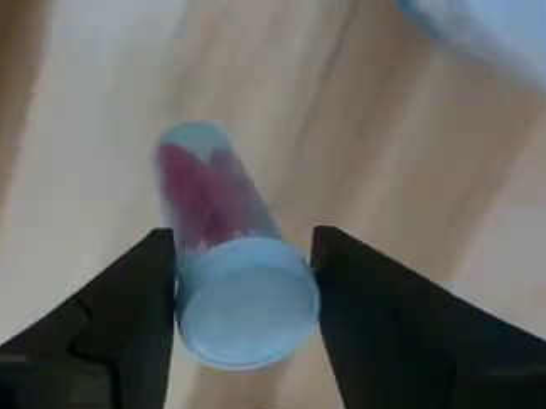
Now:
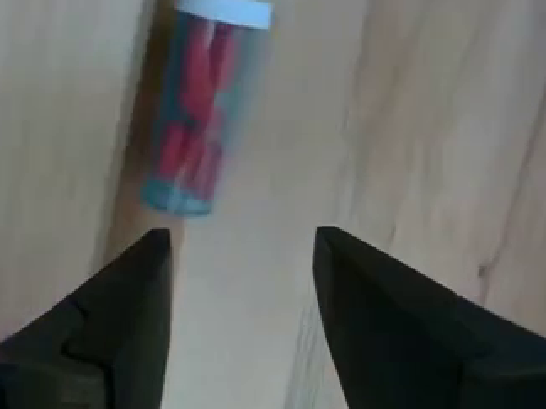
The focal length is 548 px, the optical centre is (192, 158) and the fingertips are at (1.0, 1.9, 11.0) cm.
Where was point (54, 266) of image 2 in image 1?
out of view
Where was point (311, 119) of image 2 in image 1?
[140, 50]
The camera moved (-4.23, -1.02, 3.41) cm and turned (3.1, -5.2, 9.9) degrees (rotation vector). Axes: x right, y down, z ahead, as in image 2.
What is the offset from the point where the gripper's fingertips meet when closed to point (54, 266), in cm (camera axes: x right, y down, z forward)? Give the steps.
Same point in image 1: out of view, so can't triangulate
Depth ≈ 13.6 cm
Right of the camera = (x − centre x) × depth / focal length = (54 − 192) × 13.6 / 548 = -3.4 cm
Down from the camera = (y − centre y) × depth / focal length = (266 − 158) × 13.6 / 548 = 2.7 cm
From the fingertips = (right, down, depth) − fingertips = (-3.4, 2.7, 13.6) − (1.0, 1.9, 11.0) = (-4.4, 0.8, 2.6) cm
Between the fingers? no
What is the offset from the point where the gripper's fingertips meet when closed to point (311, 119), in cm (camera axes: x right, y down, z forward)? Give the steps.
Same point in image 1: (140, 50)
Lens distortion: small
With the camera's turn undone = (140, 50) rotated by (-3.1, 5.2, -9.9) degrees = (175, 87)
Shift in x = 175 − 311 = -136 px
Pixels from centre = 175 − 192 = -17 px
Depth = (focal length × move right − pixels from centre × move ahead) / shift = (548 × (-4.23) − (-17) × 3.41) / (-136) = (-2318.04 − (-57.97)) / (-136) = -2260.07 / (-136) = 16.6 cm
Right of the camera = (x − centre x) × depth / focal length = (311 − 192) × 16.6 / 548 = 3.6 cm
Down from the camera = (y − centre y) × depth / focal length = (119 − 158) × 16.6 / 548 = -1.2 cm
From the fingertips = (right, down, depth) − fingertips = (3.6, -1.2, 16.6) − (1.0, 1.9, 11.0) = (2.6, -3.1, 5.6) cm
Between the fingers? no
